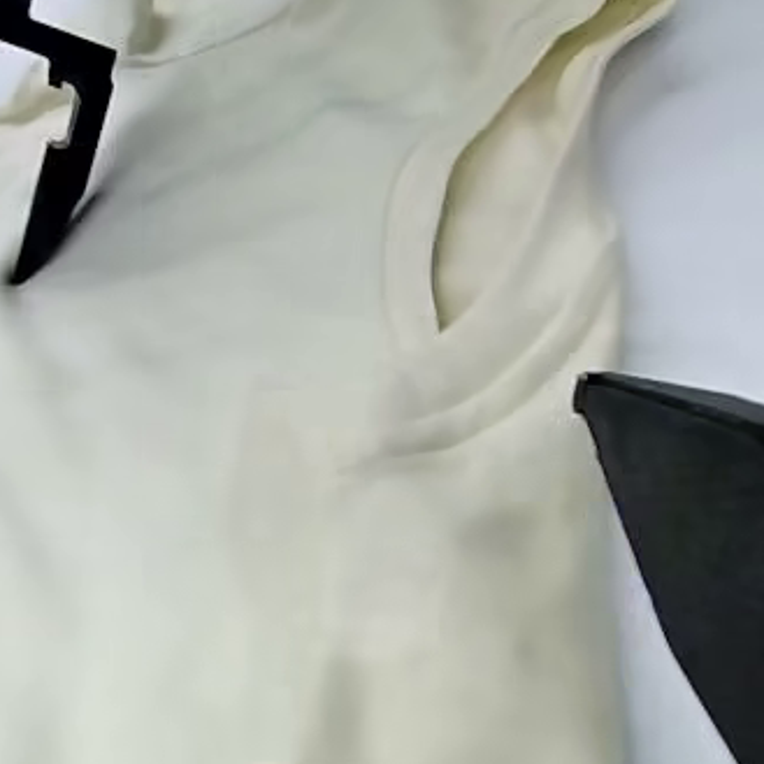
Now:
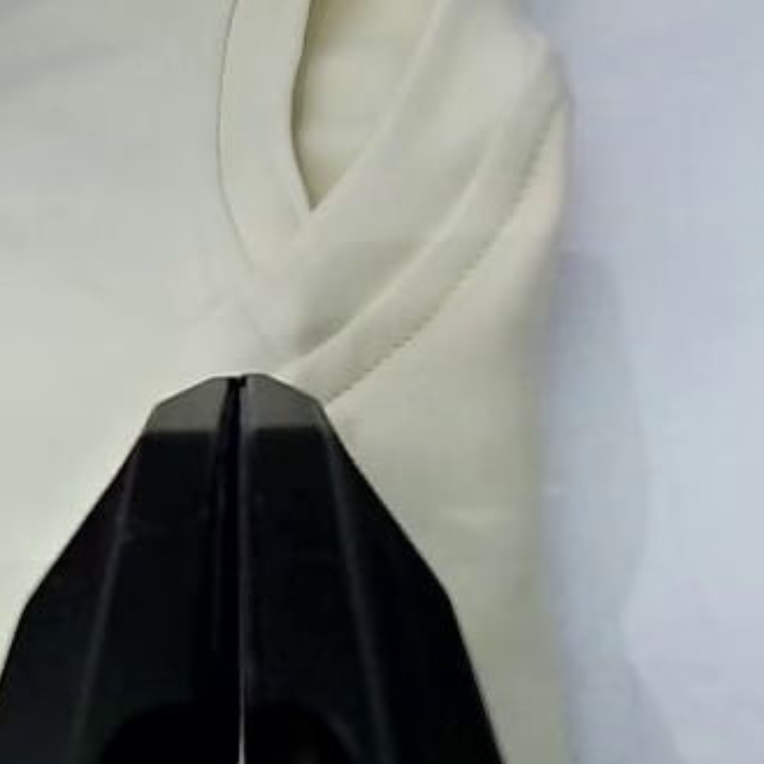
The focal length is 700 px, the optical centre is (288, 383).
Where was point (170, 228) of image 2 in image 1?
[357, 353]
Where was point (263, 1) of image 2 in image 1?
[419, 185]
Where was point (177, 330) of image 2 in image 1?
[364, 424]
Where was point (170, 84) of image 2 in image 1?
[354, 248]
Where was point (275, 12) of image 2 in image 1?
[427, 194]
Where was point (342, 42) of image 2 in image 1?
[476, 216]
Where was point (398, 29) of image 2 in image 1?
[517, 204]
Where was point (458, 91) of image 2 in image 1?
[560, 255]
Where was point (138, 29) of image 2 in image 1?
[329, 206]
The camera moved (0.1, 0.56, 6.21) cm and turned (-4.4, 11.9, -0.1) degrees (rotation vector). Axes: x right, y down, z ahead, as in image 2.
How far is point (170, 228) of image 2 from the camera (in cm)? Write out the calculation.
Match in image 1: (357, 353)
Lens distortion: small
Without the rotation = (357, 353) rotated by (4.4, -11.9, 0.1) degrees = (211, 299)
Disparity in y = 299 - 228 = 71 px
Pixels from centre = 299 - 383 = -84 px
Depth = (focal length * move down - pixels from centre * move ahead) / disparity = (700 * 0.56 - (-84) * 6.21) / 71 = (392 - (-521.64)) / 71 = 913.64 / 71 = 12.9 cm
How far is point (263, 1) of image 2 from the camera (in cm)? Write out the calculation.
Match in image 1: (419, 185)
Lens distortion: small
Without the rotation = (419, 185) rotated by (4.4, -11.9, 0.1) degrees = (274, 129)
Disparity in y = 129 - 1 = 128 px
Pixels from centre = 129 - 383 = -254 px
Depth = (focal length * move down - pixels from centre * move ahead) / disparity = (700 * 0.56 - (-254) * 6.21) / 128 = (392 - (-1577.34)) / 128 = 1969.34 / 128 = 15.4 cm
